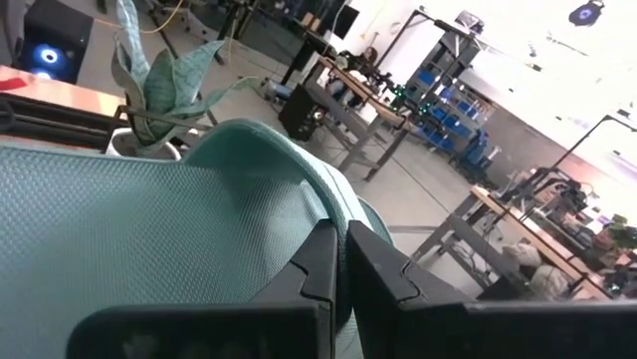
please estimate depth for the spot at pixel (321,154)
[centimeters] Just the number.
354.0

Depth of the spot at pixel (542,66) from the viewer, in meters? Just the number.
4.081

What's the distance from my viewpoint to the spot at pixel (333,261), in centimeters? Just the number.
7.6

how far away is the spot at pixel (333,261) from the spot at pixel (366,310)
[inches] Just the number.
0.7

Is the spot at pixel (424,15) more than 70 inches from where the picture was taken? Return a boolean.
true

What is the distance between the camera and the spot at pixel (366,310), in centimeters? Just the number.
8.1

